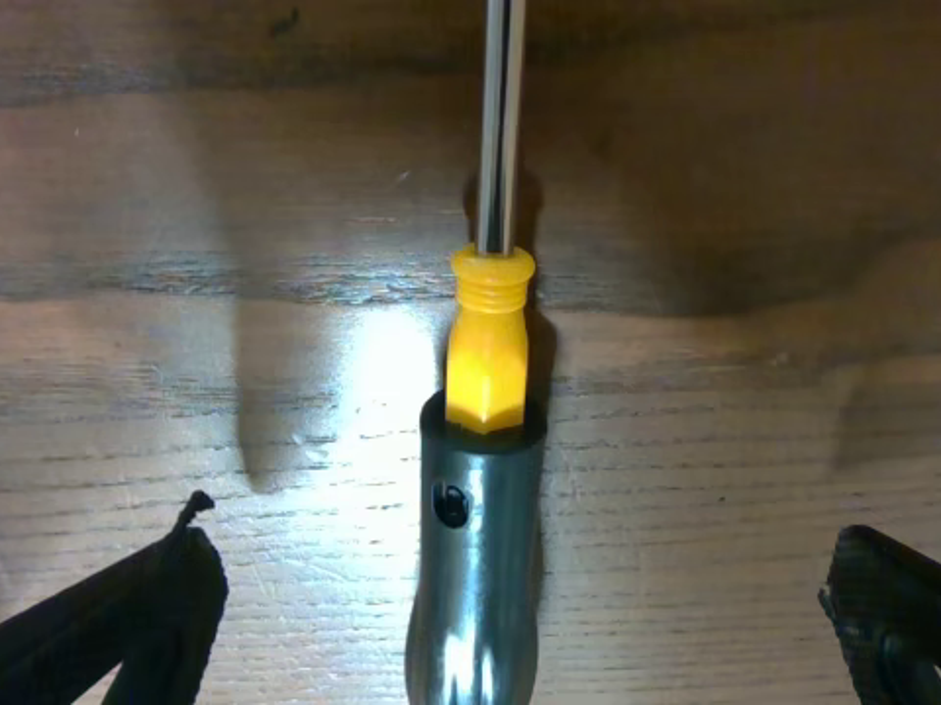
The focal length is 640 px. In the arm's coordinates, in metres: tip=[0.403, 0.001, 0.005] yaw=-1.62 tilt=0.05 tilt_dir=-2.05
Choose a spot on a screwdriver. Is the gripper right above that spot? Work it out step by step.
Screwdriver: pixel (483, 529)
Spot straight below the gripper: (518, 582)
Error right in the picture: about -0.005 m
Error up in the picture: about 0.011 m
Picture right, in the arm's axes = (cos(yaw), sin(yaw)) = (cos(-1.62), sin(-1.62)) = (-0.049, -0.999)
Picture up, in the arm's axes = (-sin(yaw), cos(yaw)) = (0.999, -0.049)
Move = error right * picture right + error up * picture up = -0.005 * (-0.049, -0.999) + 0.011 * (0.999, -0.049) = (0.011, 0.004) m
Target = tip + move = (0.403, 0.001) + (0.011, 0.004) = (0.414, 0.005) m
Distance to move = sqrt(0.011^2 + 0.004^2) = 0.012 m
Lined up (within 0.02 m)? 0.012 < 0.02, so yes
